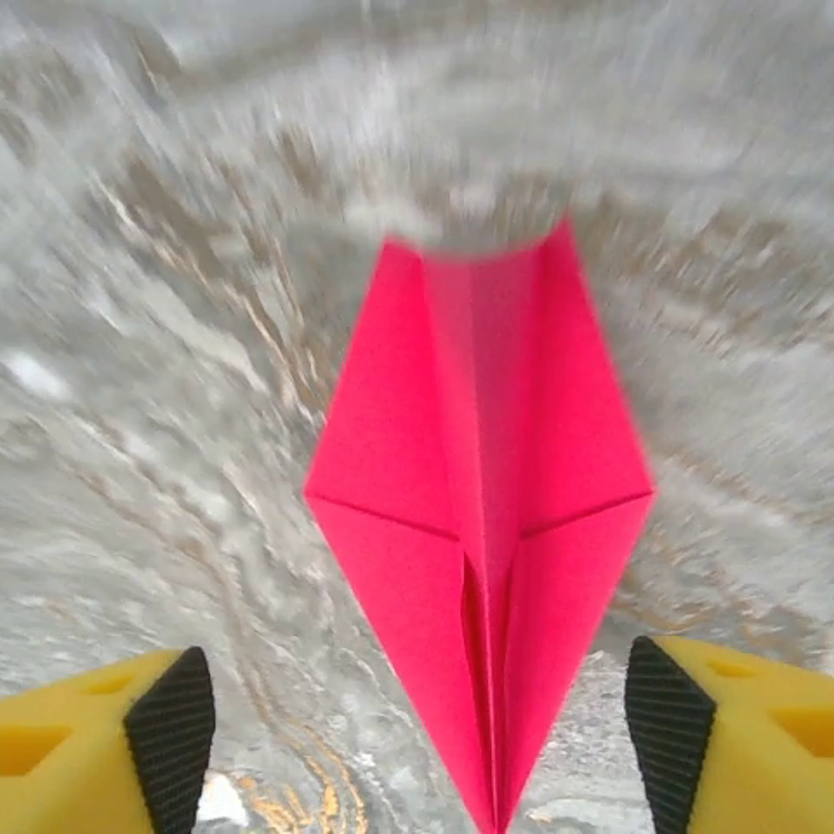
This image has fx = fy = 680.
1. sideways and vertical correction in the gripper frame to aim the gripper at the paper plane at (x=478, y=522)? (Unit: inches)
Right by 0.8 in / down by 1.7 in
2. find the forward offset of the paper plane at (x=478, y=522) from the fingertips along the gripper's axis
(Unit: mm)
100 mm
